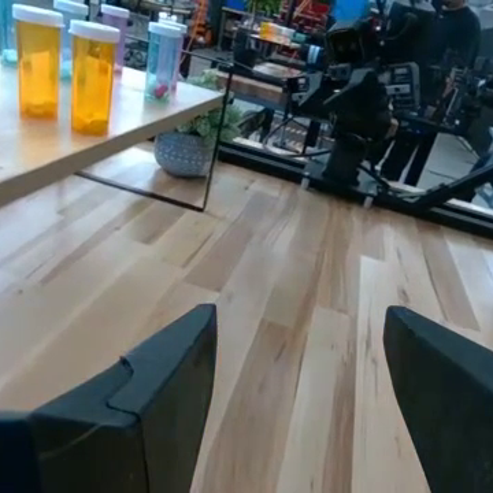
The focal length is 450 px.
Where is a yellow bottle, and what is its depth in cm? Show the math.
Position in the image: (96, 39)
Endpoints: (73, 78), (112, 78)
Size in pixels = 112 - 73 = 39 px
Physical size ~ 2.2 cm
Depth = focal length * physical size / size in pixels = 450 * 2.2 / 39 = 25.4 cm
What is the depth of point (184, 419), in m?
0.075
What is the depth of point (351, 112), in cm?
61.1
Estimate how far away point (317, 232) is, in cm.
58.8
